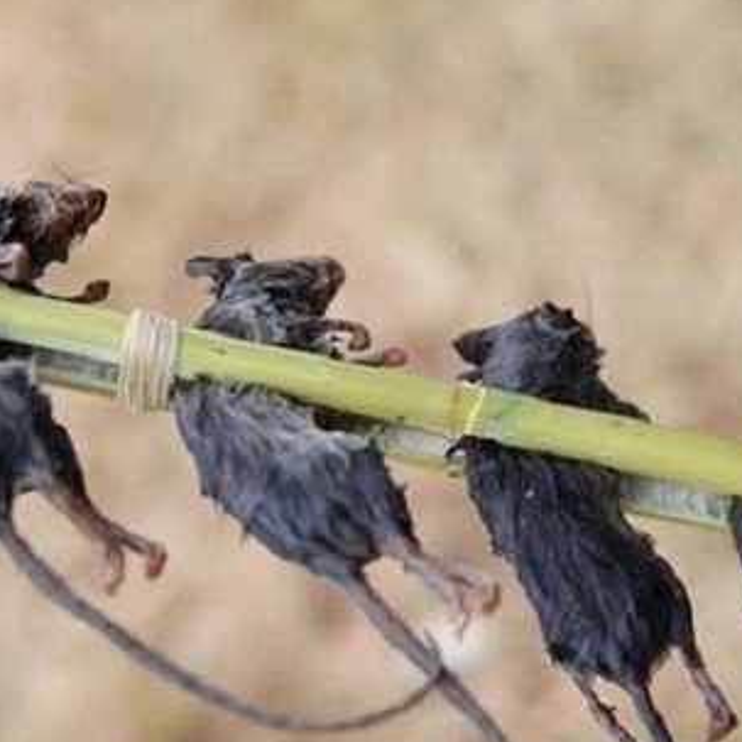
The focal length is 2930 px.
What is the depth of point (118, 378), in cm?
73.0
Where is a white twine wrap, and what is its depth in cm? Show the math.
Position in the image: (148, 361)
Edges: (140, 410), (153, 312)
Apparent size = √((153 - 140)² + (410 - 312)²) = 99 px
Real size ≈ 2.5 cm
Distance = focal length × real size / apparent size = 2930 × 2.5 / 99 = 74.0 cm
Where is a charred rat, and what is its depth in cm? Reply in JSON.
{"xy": [11, 419], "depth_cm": 69.3}
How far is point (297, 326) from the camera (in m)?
0.750
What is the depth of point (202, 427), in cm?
72.7
